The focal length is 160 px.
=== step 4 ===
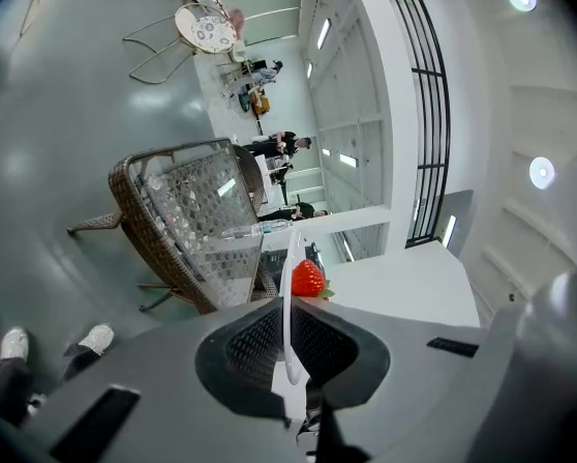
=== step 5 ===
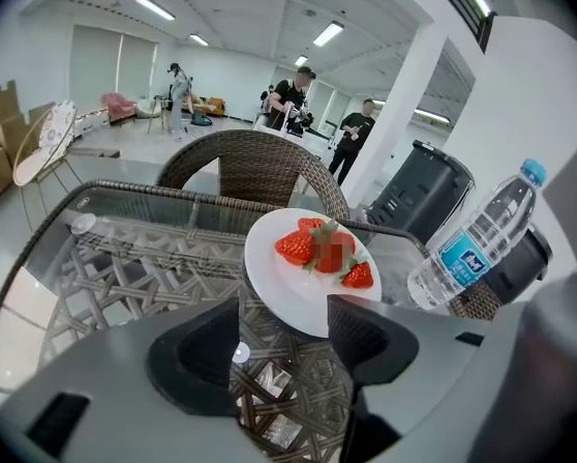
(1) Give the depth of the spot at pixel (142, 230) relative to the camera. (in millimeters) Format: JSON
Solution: {"estimate_mm": 122}
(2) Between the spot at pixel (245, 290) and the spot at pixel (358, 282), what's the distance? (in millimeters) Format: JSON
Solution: {"estimate_mm": 105}
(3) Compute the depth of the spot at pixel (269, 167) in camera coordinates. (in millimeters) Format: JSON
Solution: {"estimate_mm": 489}
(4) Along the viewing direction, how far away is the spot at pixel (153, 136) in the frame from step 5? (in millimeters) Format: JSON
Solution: {"estimate_mm": 2104}
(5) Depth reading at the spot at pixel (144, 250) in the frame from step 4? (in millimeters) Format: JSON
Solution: {"estimate_mm": 405}
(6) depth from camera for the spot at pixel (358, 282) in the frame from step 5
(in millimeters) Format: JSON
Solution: {"estimate_mm": 143}
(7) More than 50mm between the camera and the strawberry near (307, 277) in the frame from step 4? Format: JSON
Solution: {"estimate": true}
